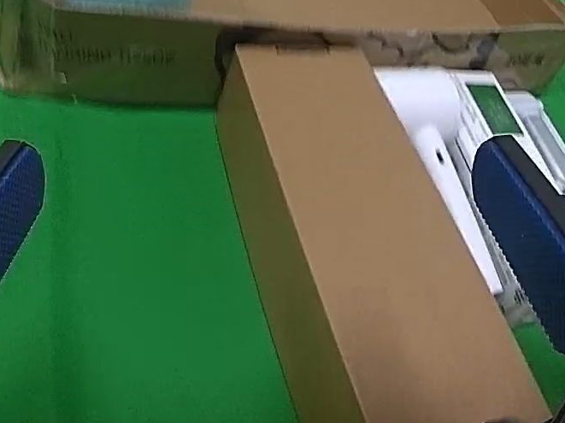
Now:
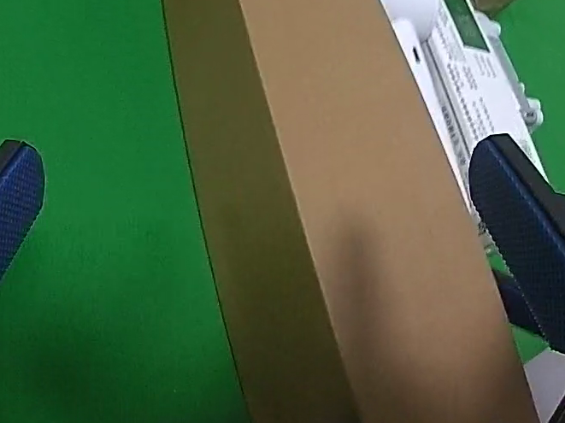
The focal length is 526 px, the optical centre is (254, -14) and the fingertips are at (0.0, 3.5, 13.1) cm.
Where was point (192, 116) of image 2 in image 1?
[254, 242]
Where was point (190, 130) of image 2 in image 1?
[253, 254]
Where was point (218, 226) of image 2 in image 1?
[281, 330]
